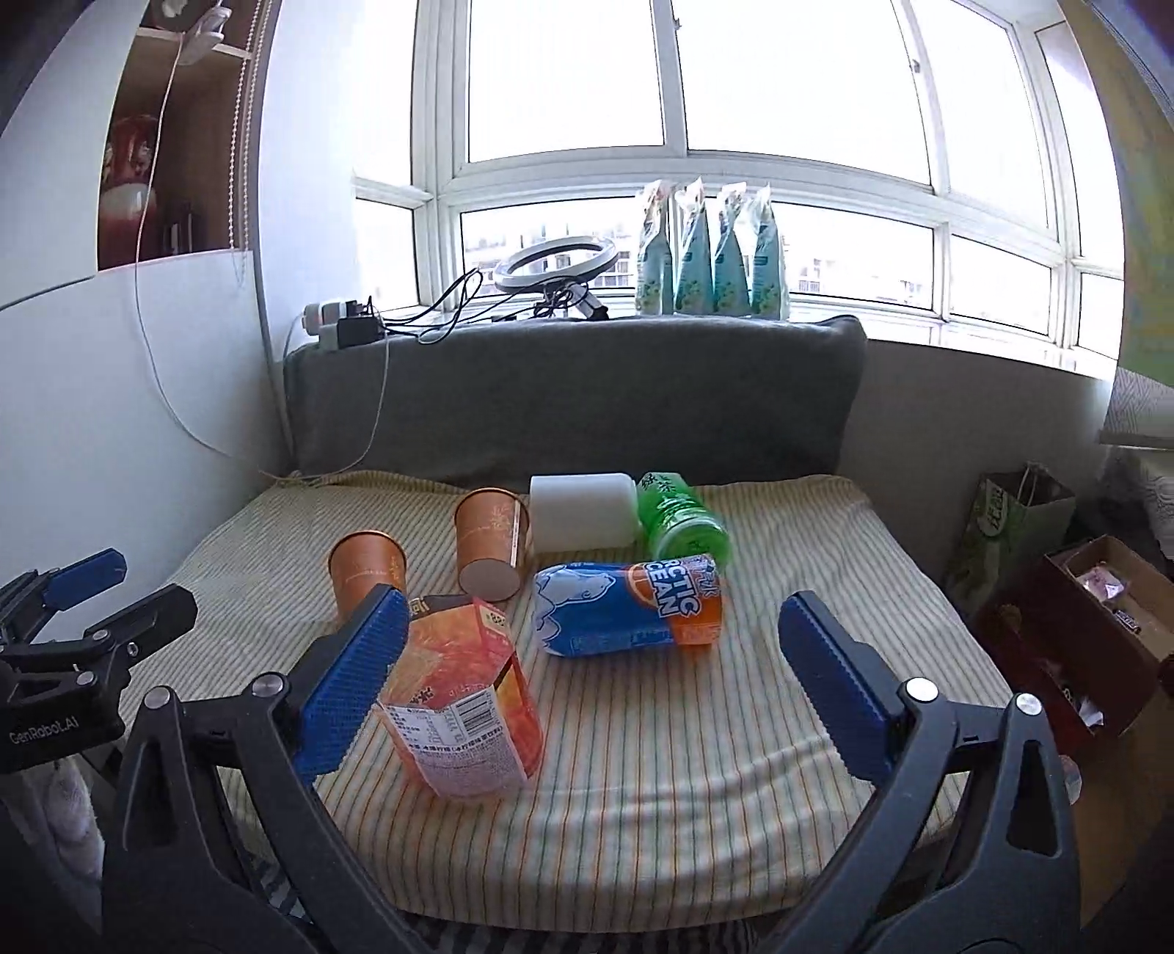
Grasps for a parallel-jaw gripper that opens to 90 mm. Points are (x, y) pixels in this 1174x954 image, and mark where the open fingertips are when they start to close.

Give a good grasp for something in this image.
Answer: [[383, 749], [539, 668]]

